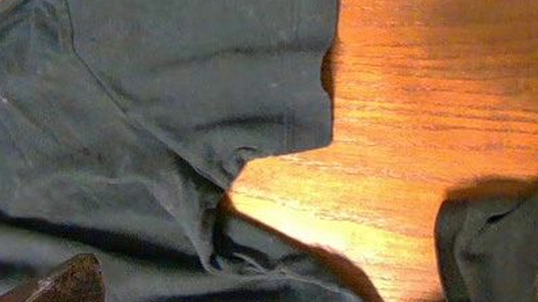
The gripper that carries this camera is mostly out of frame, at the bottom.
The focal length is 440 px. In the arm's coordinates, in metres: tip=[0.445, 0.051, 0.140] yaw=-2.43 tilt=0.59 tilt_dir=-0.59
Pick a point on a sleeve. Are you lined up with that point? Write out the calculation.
Sleeve: pixel (203, 35)
Where the gripper would land: (364, 227)
Error right in the picture ≈ -0.097 m
Error up in the picture ≈ 0.113 m
Picture right, in the arm's axes = (cos(yaw), sin(yaw)) = (cos(-2.43), sin(-2.43)) = (-0.757, -0.653)
Picture up, in the arm's axes = (-sin(yaw), cos(yaw)) = (0.653, -0.757)
Move = error right × picture right + error up × picture up = -0.097 × (-0.757, -0.653) + 0.113 × (0.653, -0.757) = (0.147, -0.022) m
New position = tip + move = (0.445, 0.051) + (0.147, -0.022) = (0.592, 0.029) m
Length of the move = √(0.147² + (-0.022)²) = 0.149 m
Lined up (within 0.02 m)? 0.149 ≥ 0.02, so no
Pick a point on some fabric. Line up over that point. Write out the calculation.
Fabric: pixel (128, 80)
Where the gripper would land: (364, 227)
Error right in the picture ≈ -0.147 m
Error up in the picture ≈ 0.087 m
Picture right, in the arm's axes = (cos(yaw), sin(yaw)) = (cos(-2.43), sin(-2.43)) = (-0.757, -0.653)
Picture up, in the arm's axes = (-sin(yaw), cos(yaw)) = (0.653, -0.757)
Move = error right × picture right + error up × picture up = -0.147 × (-0.757, -0.653) + 0.087 × (0.653, -0.757) = (0.168, 0.030) m
New position = tip + move = (0.445, 0.051) + (0.168, 0.030) = (0.613, 0.081) m
Length of the move = √(0.168² + 0.030²) = 0.171 m
Lined up before moving (within 0.02 m)? 0.171 ≥ 0.02, so no
